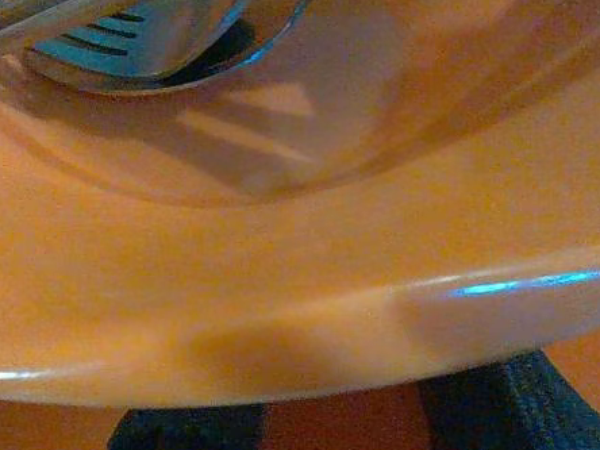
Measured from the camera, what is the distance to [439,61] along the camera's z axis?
123mm

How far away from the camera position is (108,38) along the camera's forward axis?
10.9 cm

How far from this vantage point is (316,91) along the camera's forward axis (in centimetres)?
12.2

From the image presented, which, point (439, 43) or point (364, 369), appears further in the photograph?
point (439, 43)

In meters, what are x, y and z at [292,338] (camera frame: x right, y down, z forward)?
(-0.001, 0.011, 0.054)

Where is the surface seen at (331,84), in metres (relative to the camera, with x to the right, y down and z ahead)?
(0.007, -0.031, 0.123)

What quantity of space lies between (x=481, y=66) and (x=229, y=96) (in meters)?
0.053

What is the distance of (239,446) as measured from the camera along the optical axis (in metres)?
0.064

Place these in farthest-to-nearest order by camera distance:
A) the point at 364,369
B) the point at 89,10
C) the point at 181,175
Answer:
the point at 181,175 > the point at 89,10 > the point at 364,369

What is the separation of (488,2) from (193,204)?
0.251 ft

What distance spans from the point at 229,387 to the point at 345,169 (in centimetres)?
6.5

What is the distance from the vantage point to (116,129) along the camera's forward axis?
0.112m

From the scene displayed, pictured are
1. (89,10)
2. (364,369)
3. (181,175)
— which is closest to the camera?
(364,369)

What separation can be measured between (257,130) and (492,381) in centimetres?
7.4

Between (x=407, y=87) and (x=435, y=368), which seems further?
(x=407, y=87)

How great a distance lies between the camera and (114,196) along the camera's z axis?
0.100 m

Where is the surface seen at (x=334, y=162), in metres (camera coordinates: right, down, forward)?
(0.007, -0.013, 0.115)

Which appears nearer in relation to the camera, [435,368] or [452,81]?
[435,368]

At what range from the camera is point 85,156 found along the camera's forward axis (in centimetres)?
10.7

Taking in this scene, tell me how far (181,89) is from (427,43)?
2.17 inches

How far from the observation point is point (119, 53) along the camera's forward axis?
11.0 centimetres

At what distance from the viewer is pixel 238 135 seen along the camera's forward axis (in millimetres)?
118

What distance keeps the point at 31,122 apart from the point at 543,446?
4.01 inches
